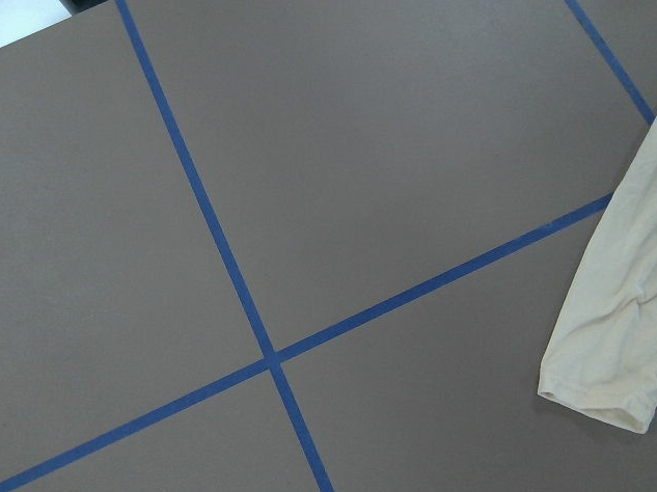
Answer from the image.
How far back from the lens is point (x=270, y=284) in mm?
About 421 mm.

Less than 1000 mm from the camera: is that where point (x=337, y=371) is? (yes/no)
Yes

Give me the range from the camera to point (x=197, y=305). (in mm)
It's roughly 420 mm from the lens.

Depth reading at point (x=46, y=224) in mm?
442 mm.

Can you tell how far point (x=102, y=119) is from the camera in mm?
Depth: 464 mm.

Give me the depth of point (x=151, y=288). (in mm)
About 425 mm.

